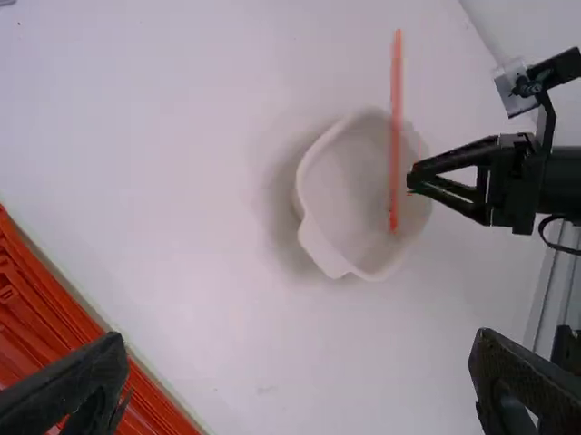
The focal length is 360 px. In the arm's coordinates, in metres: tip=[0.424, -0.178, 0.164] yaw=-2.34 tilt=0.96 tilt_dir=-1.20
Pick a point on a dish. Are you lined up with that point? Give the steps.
Dish: pixel (313, 246)
Where the gripper would land if it went straight down: (160, 357)
Error right in the image ≈ 0.105 m
Error up in the image ≈ 0.089 m
Image right, in the arm's axes = (cos(yaw), sin(yaw)) = (cos(-2.34), sin(-2.34)) = (-0.696, -0.718)
Image up, in the arm's axes = (-sin(yaw), cos(yaw)) = (0.718, -0.696)
Move = error right × image right + error up × image up = 0.105 × (-0.696, -0.718) + 0.089 × (0.718, -0.696) = (-0.009, -0.137) m
Goal = tip + move = (0.424, -0.178) + (-0.009, -0.137) = (0.415, -0.315) m
Length of the move = √((-0.009)² + (-0.137)²) = 0.137 m
Lined up (within 0.02 m)? 0.137 ≥ 0.02, so no
